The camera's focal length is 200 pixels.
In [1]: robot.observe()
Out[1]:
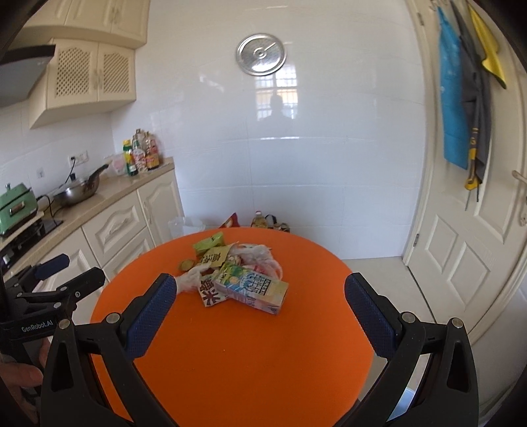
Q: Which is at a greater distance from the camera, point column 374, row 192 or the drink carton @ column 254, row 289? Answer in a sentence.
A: Comparing how far point column 374, row 192 and the drink carton @ column 254, row 289 are from the camera, the farther is point column 374, row 192.
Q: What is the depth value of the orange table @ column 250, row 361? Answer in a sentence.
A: The depth of the orange table @ column 250, row 361 is 243 millimetres.
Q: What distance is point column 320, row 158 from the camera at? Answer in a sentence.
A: The z-distance from the camera to point column 320, row 158 is 1167 millimetres.
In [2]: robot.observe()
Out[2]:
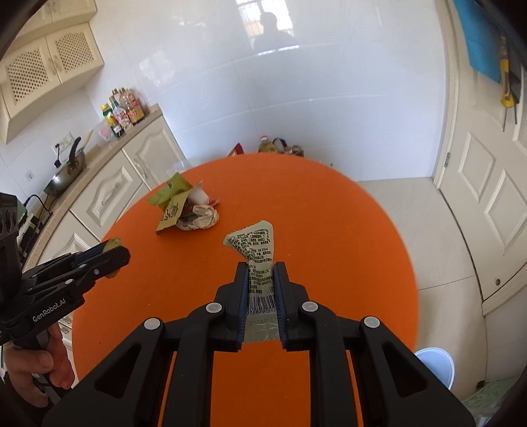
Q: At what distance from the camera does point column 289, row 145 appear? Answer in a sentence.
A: Point column 289, row 145 lies at roughly 1158 millimetres from the camera.
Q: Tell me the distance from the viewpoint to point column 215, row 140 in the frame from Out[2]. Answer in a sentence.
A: The estimated depth of point column 215, row 140 in the frame from Out[2] from the camera is 1195 millimetres.
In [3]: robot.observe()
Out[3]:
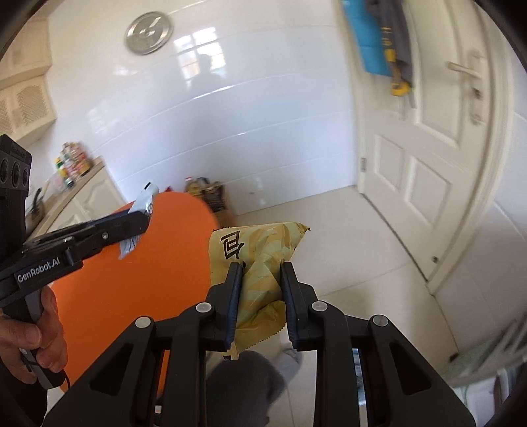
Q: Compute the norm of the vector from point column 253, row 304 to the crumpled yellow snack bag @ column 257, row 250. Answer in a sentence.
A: A string stretched from point column 253, row 304 to the crumpled yellow snack bag @ column 257, row 250 would measure 33 millimetres.
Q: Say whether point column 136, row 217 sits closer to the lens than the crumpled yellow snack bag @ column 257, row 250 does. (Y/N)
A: N
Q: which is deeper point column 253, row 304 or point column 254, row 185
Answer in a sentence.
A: Comparing point column 253, row 304 with point column 254, row 185, the object at greater depth is point column 254, row 185.
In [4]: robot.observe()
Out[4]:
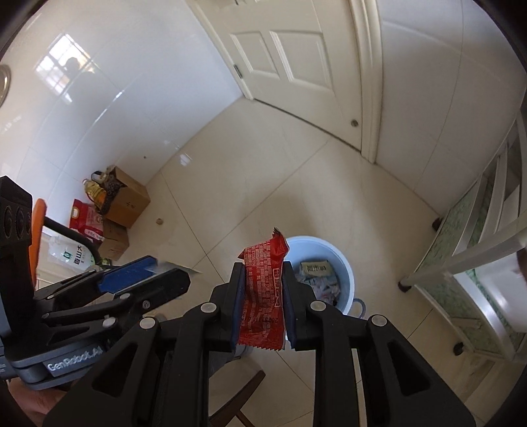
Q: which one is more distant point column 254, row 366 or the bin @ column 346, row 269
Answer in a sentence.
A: Between point column 254, row 366 and the bin @ column 346, row 269, the greater distance from the camera belongs to point column 254, row 366.
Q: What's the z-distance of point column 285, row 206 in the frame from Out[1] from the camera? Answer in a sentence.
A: Measured from the camera, point column 285, row 206 in the frame from Out[1] is 1345 millimetres away.
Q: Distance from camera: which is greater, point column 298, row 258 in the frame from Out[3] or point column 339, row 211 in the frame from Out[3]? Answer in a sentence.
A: Of the pair point column 298, row 258 in the frame from Out[3] and point column 339, row 211 in the frame from Out[3], the one farther out is point column 339, row 211 in the frame from Out[3].
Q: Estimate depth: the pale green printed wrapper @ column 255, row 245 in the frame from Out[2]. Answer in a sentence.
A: From where the picture was taken, the pale green printed wrapper @ column 255, row 245 in the frame from Out[2] is about 129 millimetres away.
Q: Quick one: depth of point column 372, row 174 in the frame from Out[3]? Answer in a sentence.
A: The depth of point column 372, row 174 in the frame from Out[3] is 1177 millimetres.
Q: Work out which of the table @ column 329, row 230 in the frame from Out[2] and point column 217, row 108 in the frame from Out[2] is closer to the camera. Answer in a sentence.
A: In the comparison between the table @ column 329, row 230 in the frame from Out[2] and point column 217, row 108 in the frame from Out[2], the closer to the camera is the table @ column 329, row 230 in the frame from Out[2].
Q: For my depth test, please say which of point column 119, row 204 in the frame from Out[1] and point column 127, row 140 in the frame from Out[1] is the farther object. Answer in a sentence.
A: Between point column 119, row 204 in the frame from Out[1] and point column 127, row 140 in the frame from Out[1], the greater distance from the camera belongs to point column 127, row 140 in the frame from Out[1].
